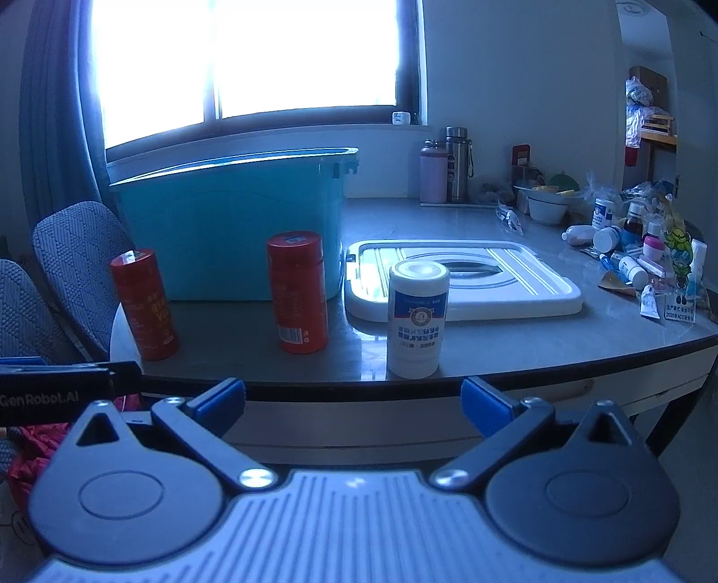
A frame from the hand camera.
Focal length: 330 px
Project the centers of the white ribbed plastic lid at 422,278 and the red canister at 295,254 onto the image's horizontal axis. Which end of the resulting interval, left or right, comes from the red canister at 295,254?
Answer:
left
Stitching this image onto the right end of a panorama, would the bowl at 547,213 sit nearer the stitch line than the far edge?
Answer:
no
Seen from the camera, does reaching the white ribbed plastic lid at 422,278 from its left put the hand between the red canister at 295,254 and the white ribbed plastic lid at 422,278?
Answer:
yes
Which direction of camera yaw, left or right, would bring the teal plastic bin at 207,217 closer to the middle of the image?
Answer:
left
